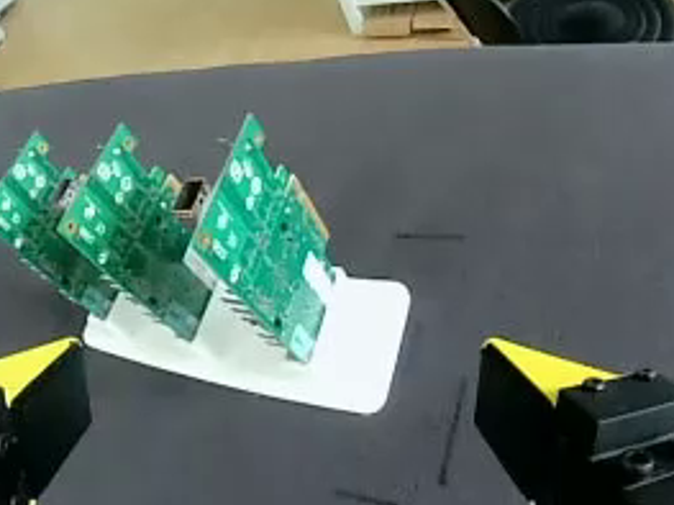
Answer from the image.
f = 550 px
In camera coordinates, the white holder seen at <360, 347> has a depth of 0.295 metres.
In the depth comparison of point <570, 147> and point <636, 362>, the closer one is point <636, 362>.
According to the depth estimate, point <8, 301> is 0.428 metres from the camera.
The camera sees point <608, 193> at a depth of 0.297 metres.
